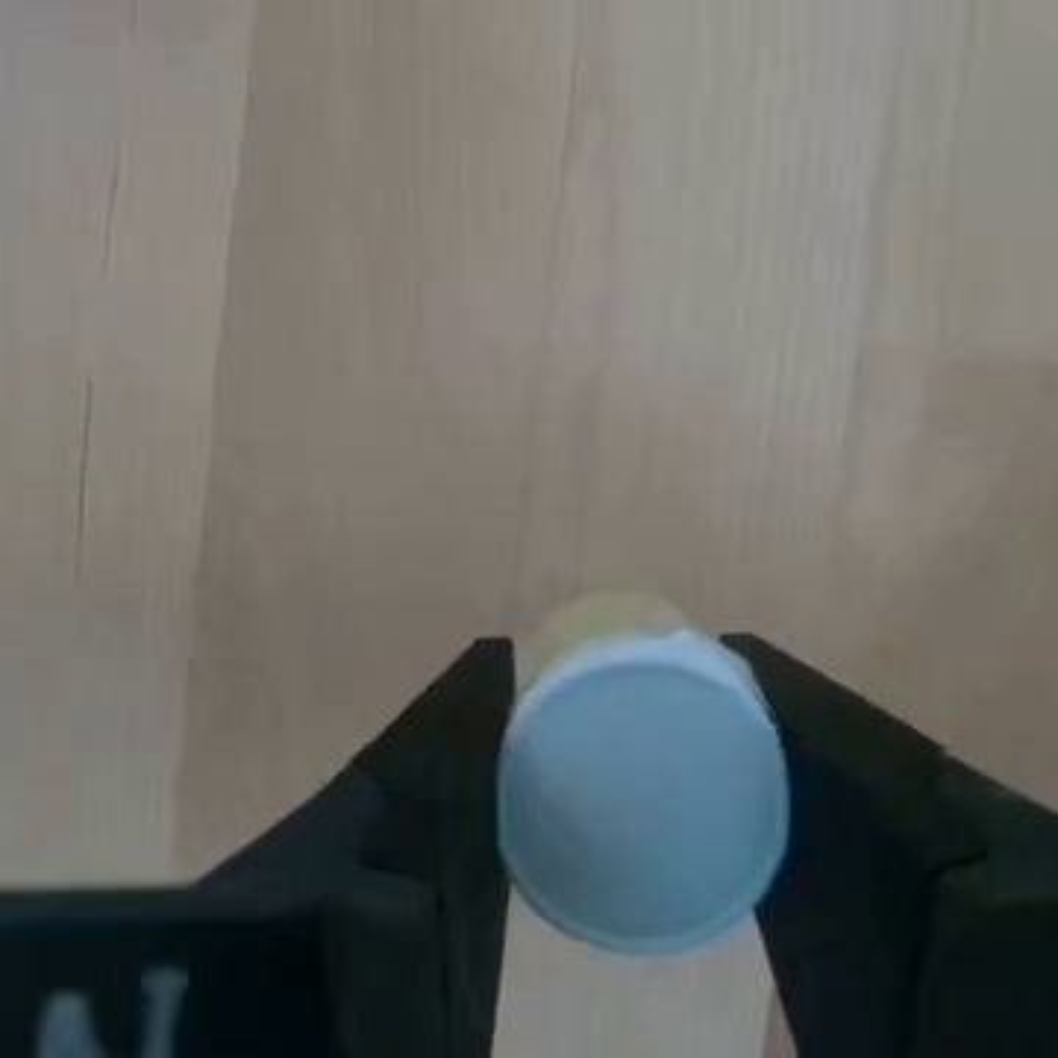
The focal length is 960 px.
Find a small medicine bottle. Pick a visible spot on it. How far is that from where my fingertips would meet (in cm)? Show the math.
Where the fingertips would meet: pixel (630, 690), depth ~ 10.9 cm
Small medicine bottle: pixel (642, 800), depth ~ 7.8 cm
Forward = object depth - fingertip depth = 7.8 - 10.9 = -3.1 cm
Right of the fingertips ~ -0.2 cm
Down from the fingertips ~ 0.4 cm
Distance = sqrt(forward**2 + right**2 + down**2) = sqrt((-3.1)**2 + (-0.2)**2 + 0.4**2) = 3.1 cm
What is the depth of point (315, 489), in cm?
14.3
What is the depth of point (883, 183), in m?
0.141
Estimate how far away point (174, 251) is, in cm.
14.1
